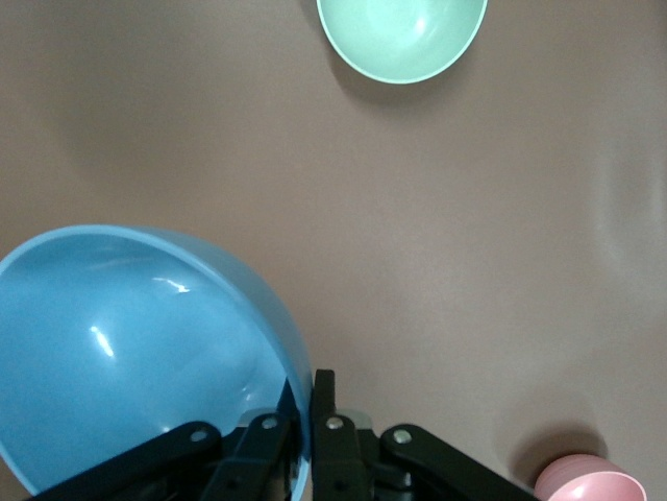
Prompt: Based on this photo, what's the distance between the surface at column 253, row 404 and the surface at column 391, row 282? No need to be exact.
Response: 264 mm

Prompt: At what distance from the camera does the surface at column 56, row 255 appear? No need to be exact.
Response: 147 mm

Prompt: Is the camera more than 200 mm away from the surface at column 193, row 148? Yes or no?
Response: Yes

